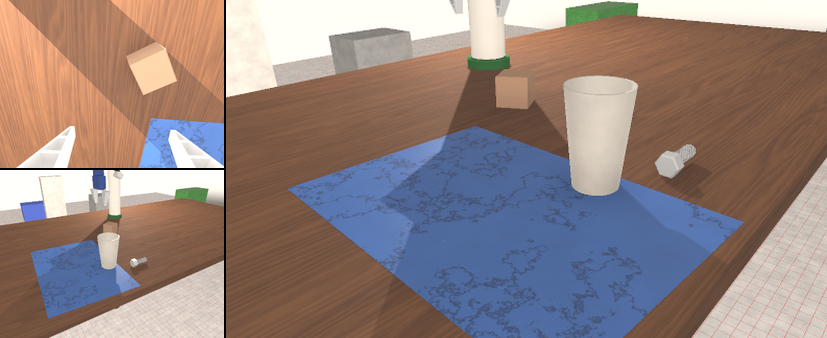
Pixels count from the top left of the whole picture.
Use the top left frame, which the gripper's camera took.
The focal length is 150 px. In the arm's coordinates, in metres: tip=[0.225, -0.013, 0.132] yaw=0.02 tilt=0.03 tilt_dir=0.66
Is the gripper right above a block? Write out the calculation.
Block: at (151, 67)
Going straight down, the gripper lands at: (117, 76)
Error right in the picture ≈ 0.043 m
Error up in the picture ≈ 0.033 m
Picture right, in the arm's axes = (cos(yaw), sin(yaw)) = (cos(0.02), sin(0.02)) = (1.000, 0.020)
Picture up, in the arm's axes = (-sin(yaw), cos(yaw)) = (-0.020, 1.000)
Move = error right · picture right + error up · picture up = 0.043 · (1.000, 0.020) + 0.033 · (-0.020, 1.000) = (0.042, 0.034) m
Goal = tip + move = (0.225, -0.013) + (0.042, 0.034) = (0.267, 0.021) m
Length of the move = √(0.042² + 0.034²) = 0.054 m
Lined up (within 0.02 m)? 0.054 ≥ 0.02, so no
